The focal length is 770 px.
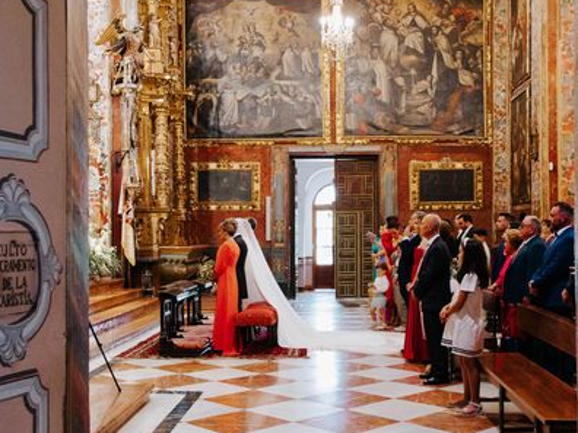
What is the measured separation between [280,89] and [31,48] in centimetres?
1530

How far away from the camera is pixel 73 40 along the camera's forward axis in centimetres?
359

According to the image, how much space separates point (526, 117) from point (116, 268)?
877cm

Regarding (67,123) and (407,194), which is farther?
(407,194)

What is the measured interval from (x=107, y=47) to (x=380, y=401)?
8639 mm

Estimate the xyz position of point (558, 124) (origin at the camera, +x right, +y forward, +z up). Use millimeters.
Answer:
(5025, 14094, 1715)

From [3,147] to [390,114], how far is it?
15696 mm

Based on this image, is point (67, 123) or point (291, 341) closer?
point (67, 123)

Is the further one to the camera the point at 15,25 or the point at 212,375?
the point at 212,375

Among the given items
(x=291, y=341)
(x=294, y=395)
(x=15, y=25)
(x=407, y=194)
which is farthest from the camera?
(x=407, y=194)

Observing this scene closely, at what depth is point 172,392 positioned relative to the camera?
25.6 ft

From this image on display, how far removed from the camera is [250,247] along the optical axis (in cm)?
1024

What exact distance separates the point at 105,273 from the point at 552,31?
9307 mm

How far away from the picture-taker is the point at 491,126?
17.9 m

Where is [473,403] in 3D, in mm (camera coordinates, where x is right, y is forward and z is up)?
(1641, 6809, -1658)

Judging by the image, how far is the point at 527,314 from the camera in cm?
698

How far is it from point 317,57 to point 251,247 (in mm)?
9165

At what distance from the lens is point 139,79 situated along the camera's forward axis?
47.6 ft

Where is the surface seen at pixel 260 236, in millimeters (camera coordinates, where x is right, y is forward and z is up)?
(-672, 18430, -484)

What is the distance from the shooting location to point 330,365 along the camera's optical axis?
9.25m

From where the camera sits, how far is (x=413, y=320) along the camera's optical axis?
371 inches

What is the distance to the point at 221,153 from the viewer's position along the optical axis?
18544mm

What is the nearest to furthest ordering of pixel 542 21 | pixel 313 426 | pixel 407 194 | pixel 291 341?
pixel 313 426 < pixel 291 341 < pixel 542 21 < pixel 407 194
